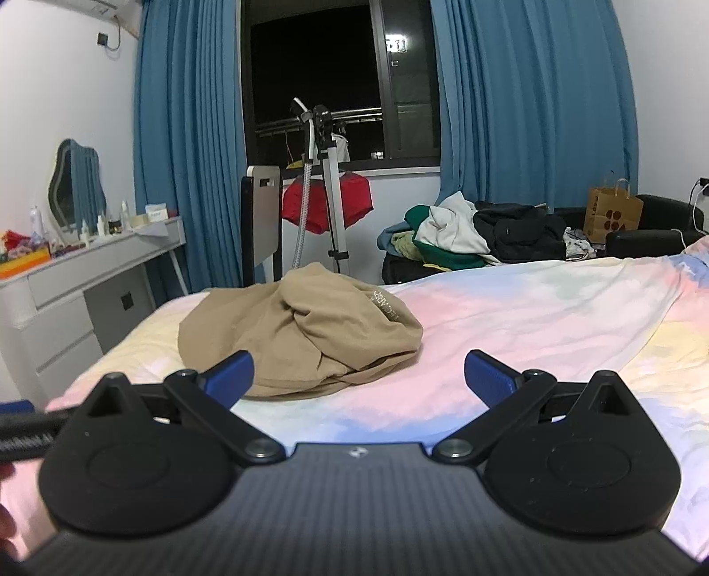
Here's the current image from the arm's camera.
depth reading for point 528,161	1.61 metres
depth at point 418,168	1.73 metres
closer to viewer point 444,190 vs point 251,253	Point 251,253
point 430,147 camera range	1.81 metres
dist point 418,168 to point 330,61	0.97 metres
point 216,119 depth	1.68 metres
